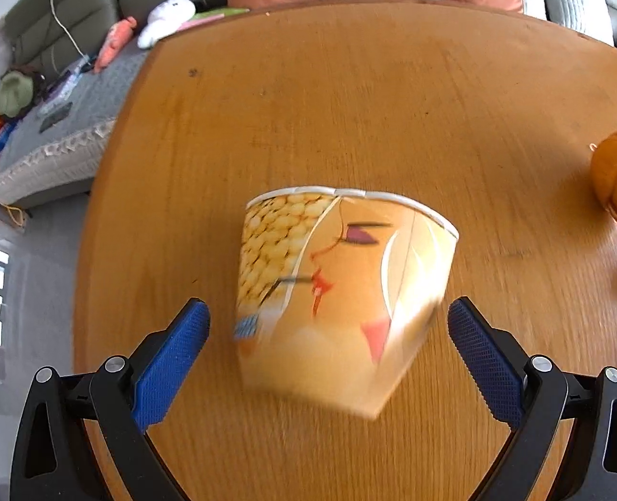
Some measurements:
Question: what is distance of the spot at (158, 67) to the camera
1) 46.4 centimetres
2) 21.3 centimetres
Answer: 2

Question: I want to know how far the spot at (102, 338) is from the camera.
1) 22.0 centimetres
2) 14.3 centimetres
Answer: 2

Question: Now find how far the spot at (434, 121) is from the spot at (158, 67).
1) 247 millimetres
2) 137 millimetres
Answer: 1

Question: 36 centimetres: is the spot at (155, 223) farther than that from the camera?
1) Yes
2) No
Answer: 2

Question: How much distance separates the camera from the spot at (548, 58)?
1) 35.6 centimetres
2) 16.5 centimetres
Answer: 2

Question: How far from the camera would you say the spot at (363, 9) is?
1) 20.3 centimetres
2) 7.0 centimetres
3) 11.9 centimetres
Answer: 1

